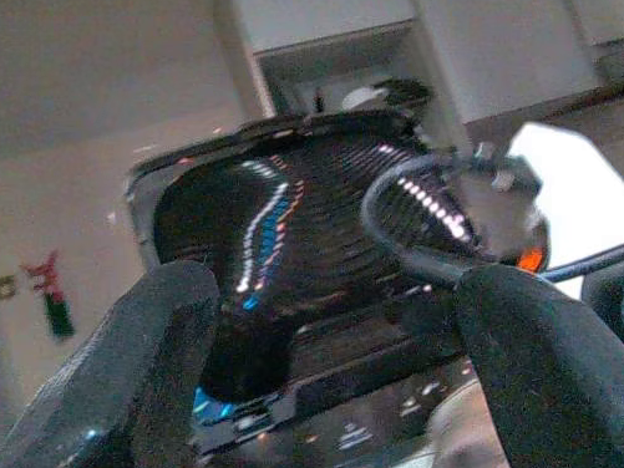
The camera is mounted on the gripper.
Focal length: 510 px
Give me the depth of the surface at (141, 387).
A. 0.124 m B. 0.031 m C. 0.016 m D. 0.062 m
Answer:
D
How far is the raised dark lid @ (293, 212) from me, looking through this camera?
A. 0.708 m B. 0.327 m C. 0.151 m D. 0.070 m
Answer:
A
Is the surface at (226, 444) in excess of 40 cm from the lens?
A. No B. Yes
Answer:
B
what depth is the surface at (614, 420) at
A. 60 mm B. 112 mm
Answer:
A
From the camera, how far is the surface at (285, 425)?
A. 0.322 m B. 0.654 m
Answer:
B
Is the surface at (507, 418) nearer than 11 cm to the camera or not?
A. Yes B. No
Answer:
A
